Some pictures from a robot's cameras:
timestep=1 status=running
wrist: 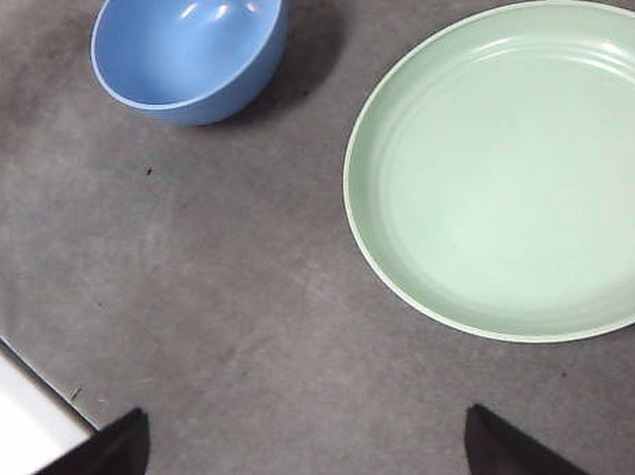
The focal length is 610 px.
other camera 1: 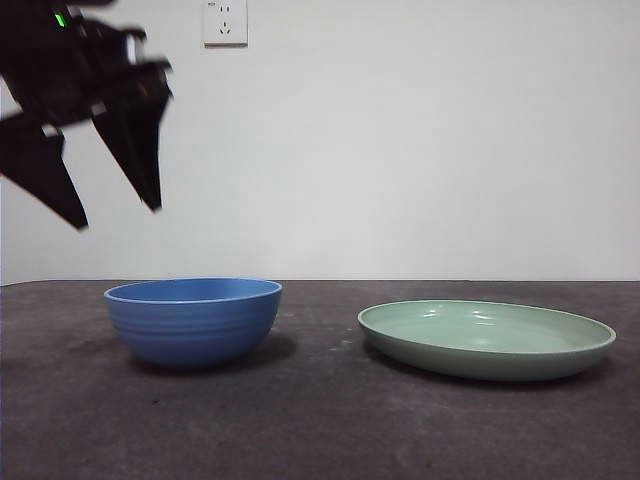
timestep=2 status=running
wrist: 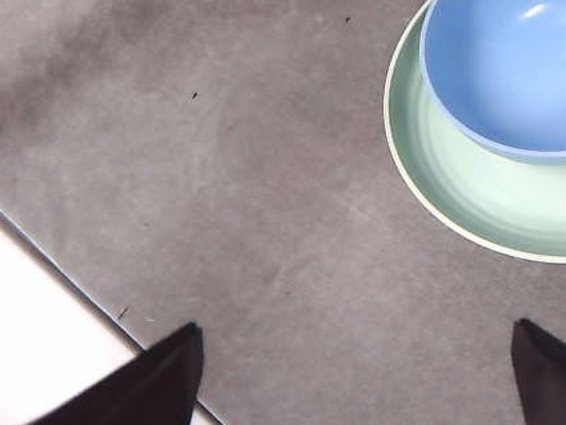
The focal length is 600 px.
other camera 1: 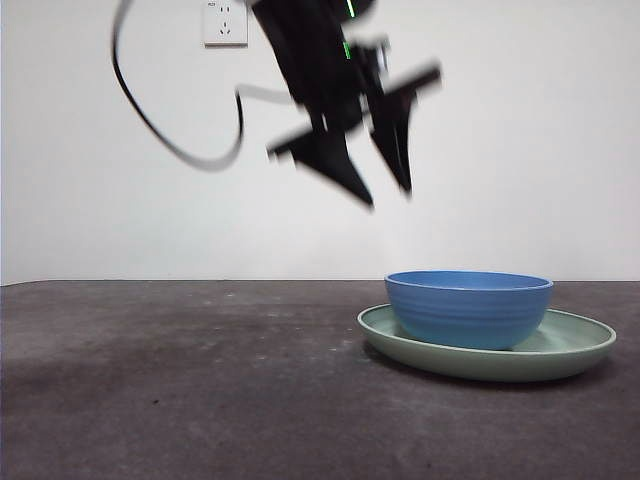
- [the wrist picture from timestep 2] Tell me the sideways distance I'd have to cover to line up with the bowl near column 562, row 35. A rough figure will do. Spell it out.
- twelve centimetres right
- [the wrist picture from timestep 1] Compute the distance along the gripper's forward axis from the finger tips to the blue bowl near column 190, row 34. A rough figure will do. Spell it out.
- thirty-nine centimetres
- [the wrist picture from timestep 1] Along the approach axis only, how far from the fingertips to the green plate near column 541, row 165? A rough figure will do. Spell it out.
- twenty-four centimetres
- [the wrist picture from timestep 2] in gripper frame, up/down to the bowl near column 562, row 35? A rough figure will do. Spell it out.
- three centimetres up
